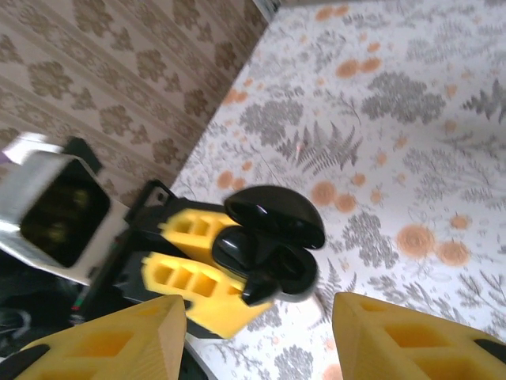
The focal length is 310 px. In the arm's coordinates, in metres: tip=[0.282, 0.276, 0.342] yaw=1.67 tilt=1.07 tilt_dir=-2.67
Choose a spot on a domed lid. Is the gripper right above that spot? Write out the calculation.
Domed lid: at (273, 210)
Where the gripper would land: (426, 344)
Gap right in the image ≈ -0.002 m
Gap up in the image ≈ 0.039 m
Image right, in the arm's axes = (cos(yaw), sin(yaw)) = (cos(1.67), sin(1.67)) = (-0.099, 0.995)
Image up, in the arm's axes = (-sin(yaw), cos(yaw)) = (-0.995, -0.099)
Move = gap right × image right + gap up × image up = -0.002 × (-0.099, 0.995) + 0.039 × (-0.995, -0.099) = (-0.039, -0.006) m
Target = tip + move = (0.282, 0.276) + (-0.039, -0.006) = (0.243, 0.270) m
Length of the move = √((-0.039)² + (-0.006)²) = 0.039 m
Lined up (within 0.02 m)? 0.039 ≥ 0.02, so no
